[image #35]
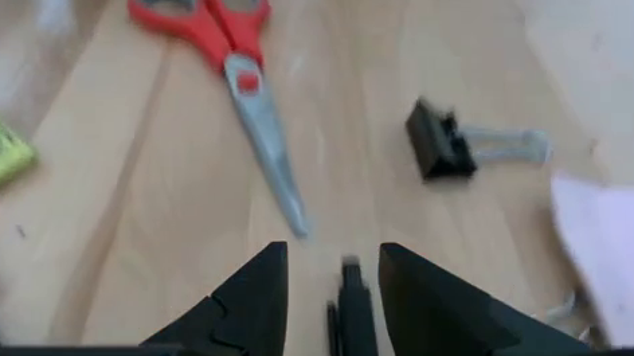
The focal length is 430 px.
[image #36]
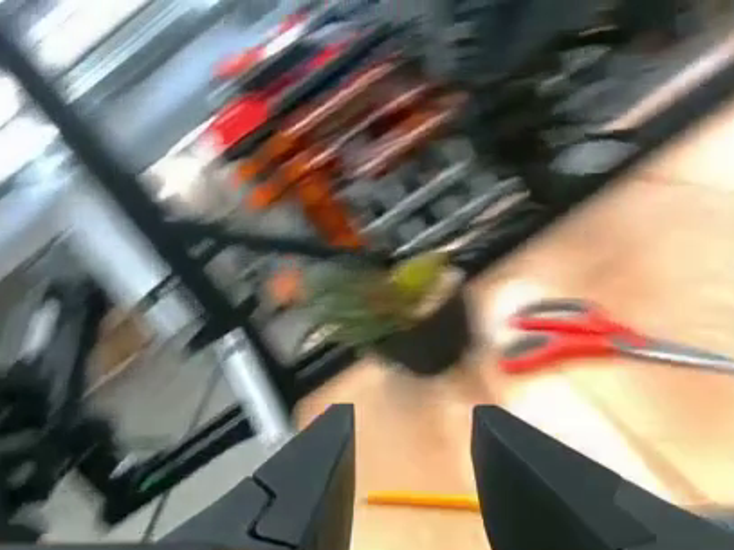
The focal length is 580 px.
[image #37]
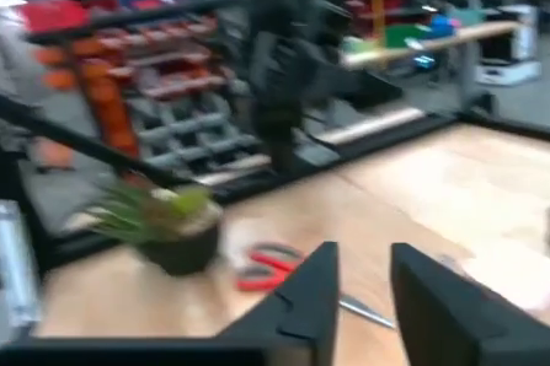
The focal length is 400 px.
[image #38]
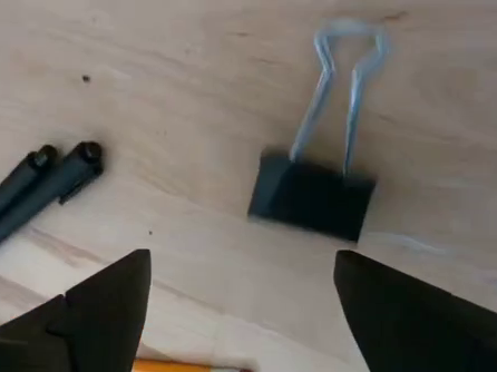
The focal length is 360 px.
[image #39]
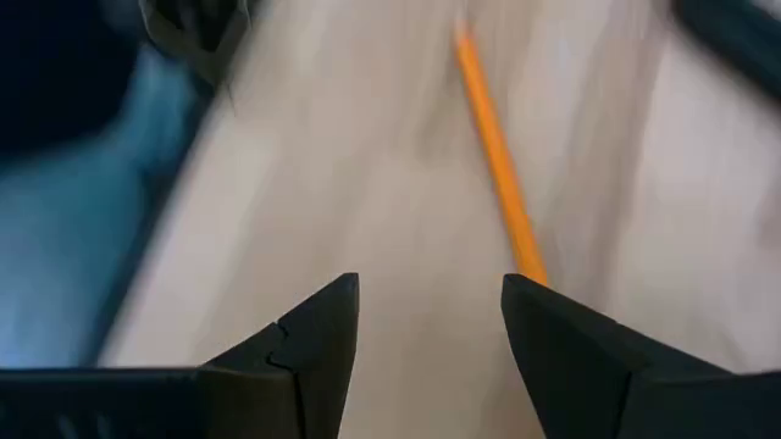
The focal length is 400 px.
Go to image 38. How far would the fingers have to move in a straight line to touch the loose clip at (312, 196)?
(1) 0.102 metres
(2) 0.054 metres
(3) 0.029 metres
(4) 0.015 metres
3
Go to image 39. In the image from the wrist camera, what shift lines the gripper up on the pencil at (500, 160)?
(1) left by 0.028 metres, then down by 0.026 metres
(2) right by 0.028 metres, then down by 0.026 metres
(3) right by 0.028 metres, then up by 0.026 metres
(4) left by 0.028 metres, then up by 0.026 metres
3
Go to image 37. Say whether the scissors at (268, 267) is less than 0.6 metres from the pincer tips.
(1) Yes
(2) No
1
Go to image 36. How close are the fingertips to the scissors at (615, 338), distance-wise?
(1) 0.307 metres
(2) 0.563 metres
1
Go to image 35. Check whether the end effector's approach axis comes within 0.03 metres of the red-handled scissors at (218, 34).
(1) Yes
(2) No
2
